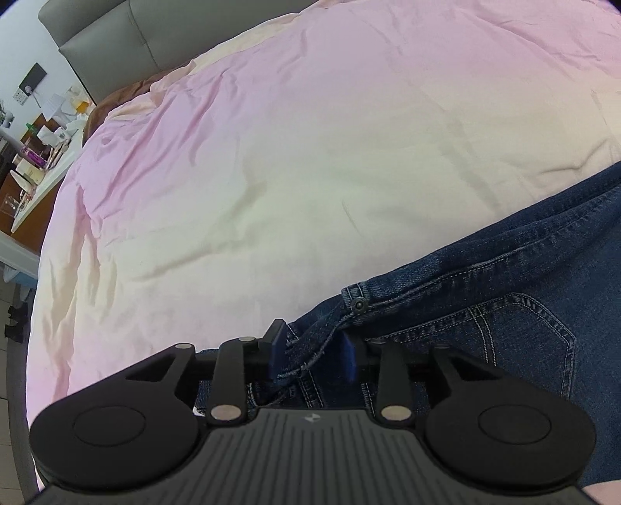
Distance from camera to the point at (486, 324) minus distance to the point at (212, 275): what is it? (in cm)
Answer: -8.8
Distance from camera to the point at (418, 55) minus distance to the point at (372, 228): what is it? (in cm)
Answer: 5.9
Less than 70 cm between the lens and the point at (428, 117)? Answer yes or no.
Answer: yes
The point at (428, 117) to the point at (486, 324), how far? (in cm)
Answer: 22.0
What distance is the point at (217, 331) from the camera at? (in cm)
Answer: 25.0
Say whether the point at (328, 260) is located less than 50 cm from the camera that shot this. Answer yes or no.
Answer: yes
